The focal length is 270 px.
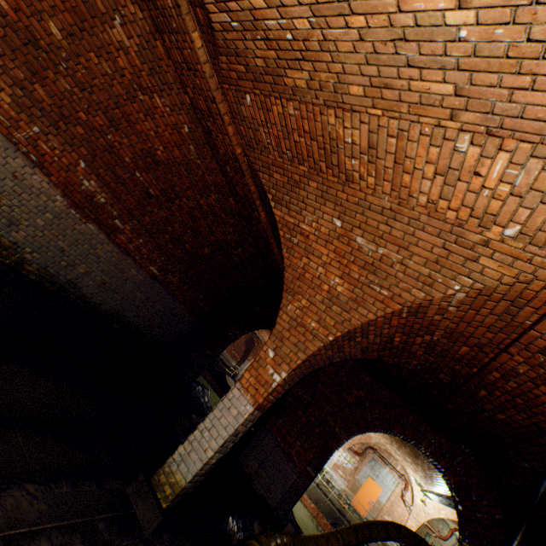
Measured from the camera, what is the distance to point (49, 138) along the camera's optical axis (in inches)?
186

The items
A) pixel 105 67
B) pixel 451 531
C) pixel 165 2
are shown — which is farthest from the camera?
pixel 451 531

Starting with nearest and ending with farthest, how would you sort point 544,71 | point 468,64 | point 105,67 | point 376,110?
1. point 544,71
2. point 468,64
3. point 376,110
4. point 105,67

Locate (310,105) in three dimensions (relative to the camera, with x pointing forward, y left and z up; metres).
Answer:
(2.78, -0.39, 1.71)

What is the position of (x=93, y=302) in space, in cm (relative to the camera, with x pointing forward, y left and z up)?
(674, 444, -73)

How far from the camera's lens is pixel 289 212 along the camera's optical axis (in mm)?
4156

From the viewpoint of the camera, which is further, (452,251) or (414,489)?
(414,489)

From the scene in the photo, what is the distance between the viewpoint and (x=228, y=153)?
179 inches

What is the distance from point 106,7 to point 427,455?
11.0 metres

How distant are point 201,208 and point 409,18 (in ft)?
18.6

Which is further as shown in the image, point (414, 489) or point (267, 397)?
point (414, 489)

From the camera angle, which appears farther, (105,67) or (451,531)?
(451,531)

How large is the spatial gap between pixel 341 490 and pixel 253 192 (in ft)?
70.5

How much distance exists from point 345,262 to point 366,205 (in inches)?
32.5

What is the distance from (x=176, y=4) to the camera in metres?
3.00

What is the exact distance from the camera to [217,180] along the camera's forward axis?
5.75m

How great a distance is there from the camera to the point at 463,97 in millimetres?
1780

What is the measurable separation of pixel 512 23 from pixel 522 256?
1708 millimetres

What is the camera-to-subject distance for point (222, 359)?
2580 cm

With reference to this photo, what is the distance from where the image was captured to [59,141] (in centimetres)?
481

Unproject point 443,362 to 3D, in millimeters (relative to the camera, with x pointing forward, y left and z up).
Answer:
(4266, -2659, -1393)

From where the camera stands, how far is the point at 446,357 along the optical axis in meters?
4.08

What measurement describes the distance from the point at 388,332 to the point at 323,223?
1778 millimetres
